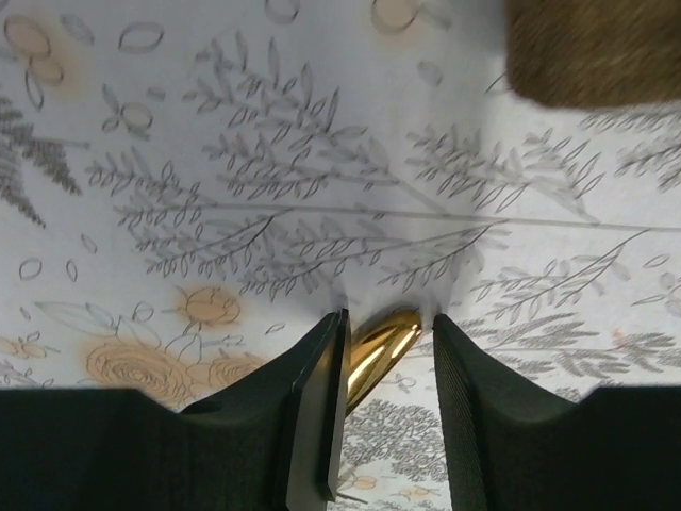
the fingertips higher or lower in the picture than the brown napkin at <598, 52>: lower
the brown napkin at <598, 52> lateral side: right
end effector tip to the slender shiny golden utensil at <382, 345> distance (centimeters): 1.1
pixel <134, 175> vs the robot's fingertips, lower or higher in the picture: higher
